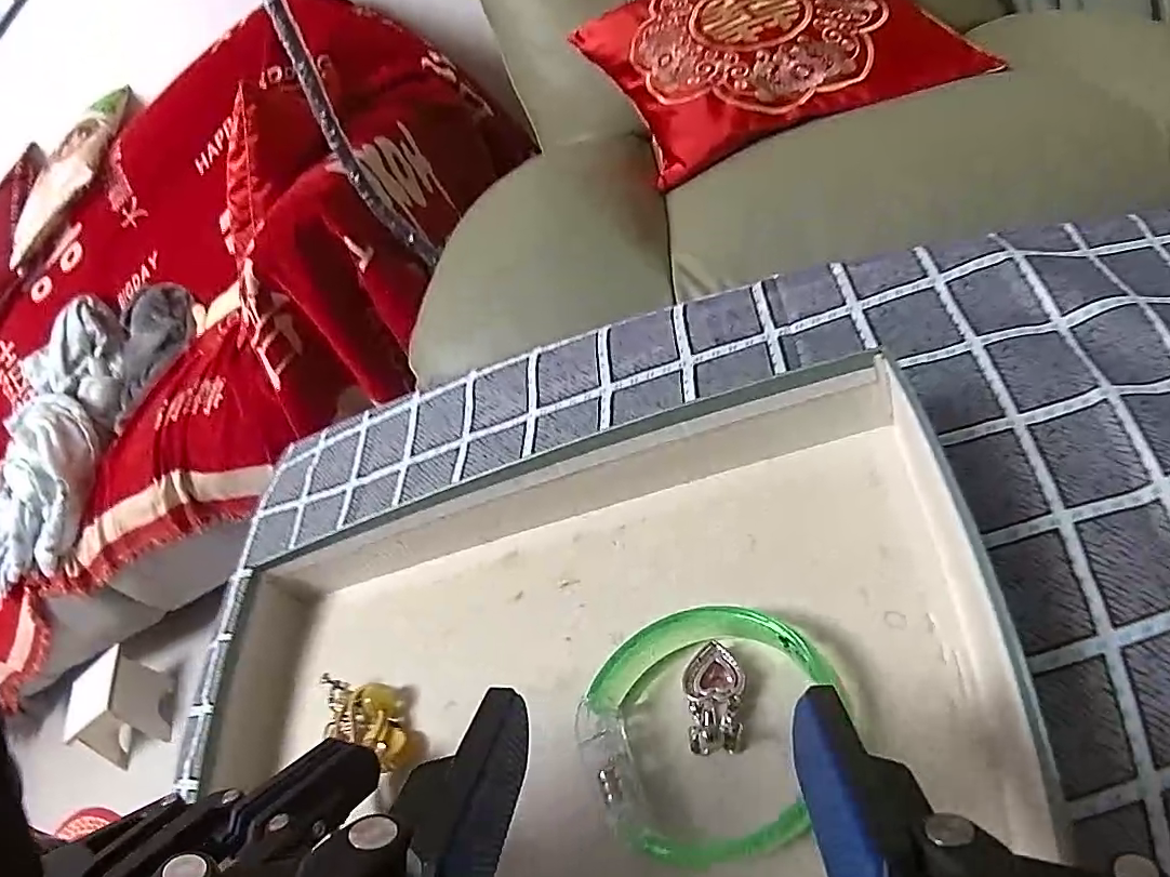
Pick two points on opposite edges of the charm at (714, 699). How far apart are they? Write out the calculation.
True span ≈ 3.3 cm
Edges: (714, 640), (714, 751)
Span in the image = 751 - 640 = 111 px
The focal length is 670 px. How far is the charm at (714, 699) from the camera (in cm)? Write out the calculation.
Distance from the camera = focal length × true span / span in the image = 670 × 3.3 / 111 = 19.9 cm
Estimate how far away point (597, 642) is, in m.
0.22
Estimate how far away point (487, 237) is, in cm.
60.7
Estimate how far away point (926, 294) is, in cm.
25.3
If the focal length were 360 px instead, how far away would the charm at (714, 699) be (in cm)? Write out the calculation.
Distance from the camera = focal length × true span / span in the image = 360 × 3.3 / 111 = 10.7 cm
